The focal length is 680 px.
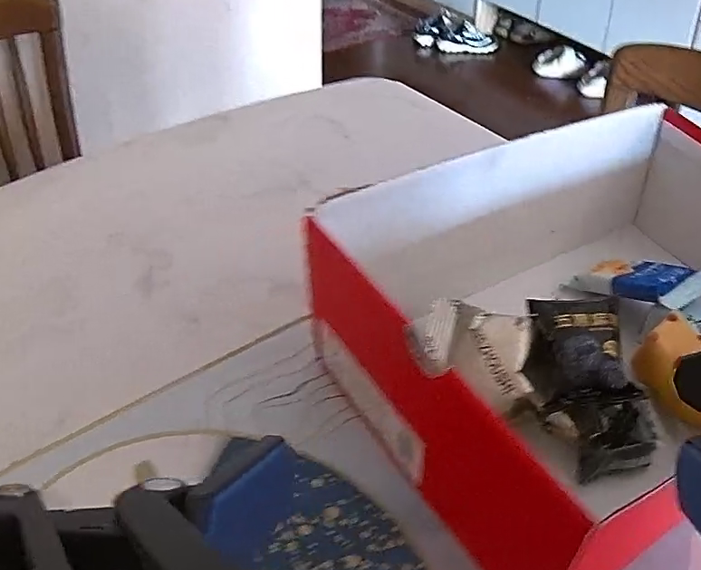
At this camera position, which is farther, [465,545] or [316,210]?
[316,210]

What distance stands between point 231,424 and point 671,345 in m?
0.25

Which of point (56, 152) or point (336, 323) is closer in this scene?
point (336, 323)

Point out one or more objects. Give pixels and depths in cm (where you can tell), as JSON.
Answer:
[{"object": "black packet", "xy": [583, 349], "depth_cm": 33.1}, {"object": "yellow spotted toy", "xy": [666, 361]}, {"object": "blue cracker packet", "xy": [650, 282], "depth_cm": 39.1}]

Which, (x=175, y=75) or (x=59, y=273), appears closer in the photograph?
(x=59, y=273)

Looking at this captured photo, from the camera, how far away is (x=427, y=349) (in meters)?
0.28

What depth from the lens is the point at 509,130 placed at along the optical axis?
2.15 metres

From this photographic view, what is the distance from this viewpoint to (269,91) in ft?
4.69

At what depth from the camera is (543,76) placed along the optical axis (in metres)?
2.45

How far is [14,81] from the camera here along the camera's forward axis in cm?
104.5

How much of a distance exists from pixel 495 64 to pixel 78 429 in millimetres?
2481

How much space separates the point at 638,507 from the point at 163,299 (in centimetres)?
33.8

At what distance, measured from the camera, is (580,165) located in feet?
1.41

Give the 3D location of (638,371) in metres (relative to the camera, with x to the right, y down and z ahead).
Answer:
(0.162, 0.050, 0.358)

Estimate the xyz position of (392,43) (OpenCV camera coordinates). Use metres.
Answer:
(0.149, -0.998, 2.687)

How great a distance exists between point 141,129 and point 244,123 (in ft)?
2.48

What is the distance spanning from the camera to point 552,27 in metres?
2.34

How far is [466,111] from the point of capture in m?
2.25
